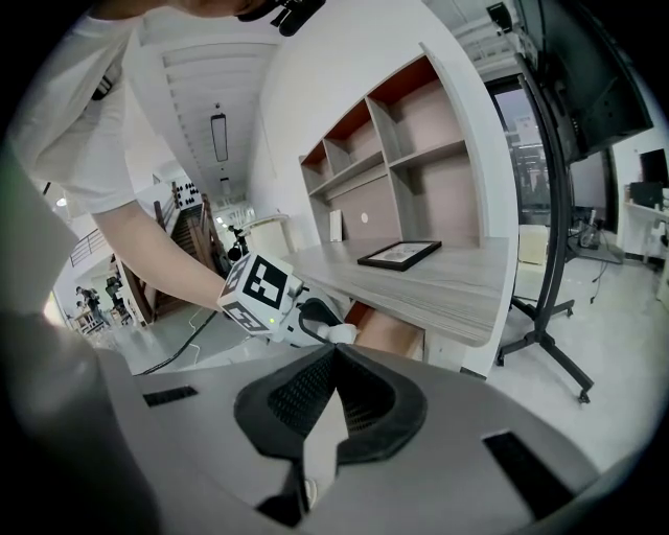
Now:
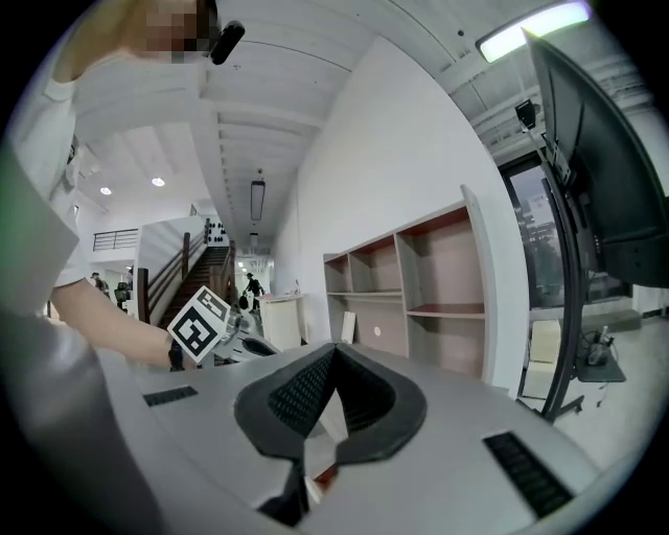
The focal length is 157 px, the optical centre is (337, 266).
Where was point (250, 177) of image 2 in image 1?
[208, 114]
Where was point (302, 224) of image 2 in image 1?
[273, 146]
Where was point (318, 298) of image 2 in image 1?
[302, 216]
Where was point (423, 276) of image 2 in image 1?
[402, 140]
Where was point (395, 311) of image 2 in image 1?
[380, 188]
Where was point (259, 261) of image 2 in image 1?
[238, 212]
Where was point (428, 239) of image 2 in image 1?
[401, 105]
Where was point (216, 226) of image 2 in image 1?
[184, 188]
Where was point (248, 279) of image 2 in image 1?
[232, 232]
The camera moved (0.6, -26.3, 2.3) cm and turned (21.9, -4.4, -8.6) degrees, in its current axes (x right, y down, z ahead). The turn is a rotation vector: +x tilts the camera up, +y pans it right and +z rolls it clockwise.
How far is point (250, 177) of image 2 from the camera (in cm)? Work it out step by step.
Match in image 1: (208, 114)
Lens distortion: too large to triangulate
Depth ~ 215.2 cm
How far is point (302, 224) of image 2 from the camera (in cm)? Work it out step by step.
Match in image 1: (273, 146)
Lens distortion: too large to triangulate
Depth ~ 191.8 cm
